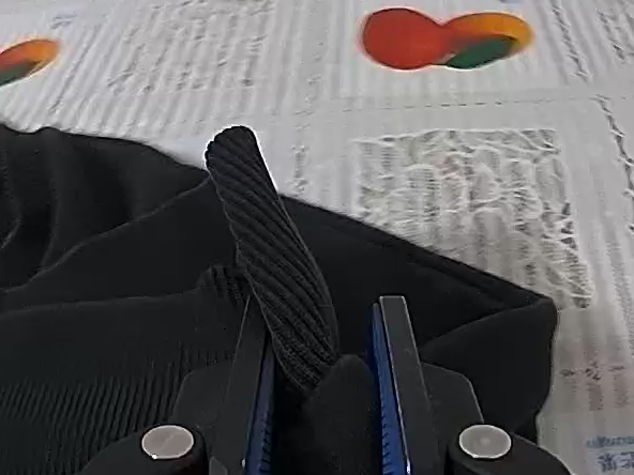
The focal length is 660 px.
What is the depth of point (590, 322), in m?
0.189
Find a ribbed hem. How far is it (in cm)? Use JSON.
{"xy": [270, 242], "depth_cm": 11.8}
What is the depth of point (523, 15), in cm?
31.5
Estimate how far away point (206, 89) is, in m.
0.292
